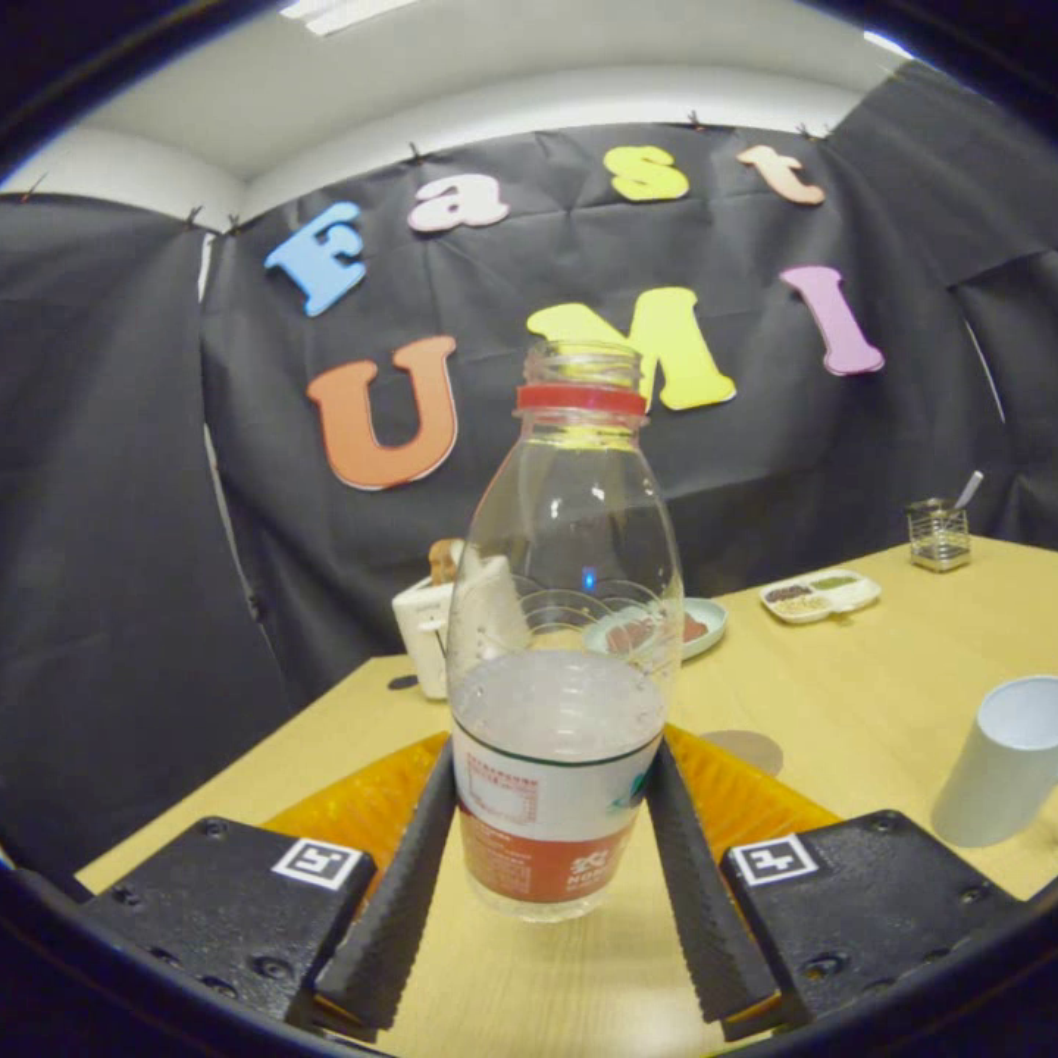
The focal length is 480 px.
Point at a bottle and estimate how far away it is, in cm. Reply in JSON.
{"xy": [565, 648], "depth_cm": 10.4}
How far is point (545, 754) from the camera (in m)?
0.10
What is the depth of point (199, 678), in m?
0.67
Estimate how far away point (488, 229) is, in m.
0.84
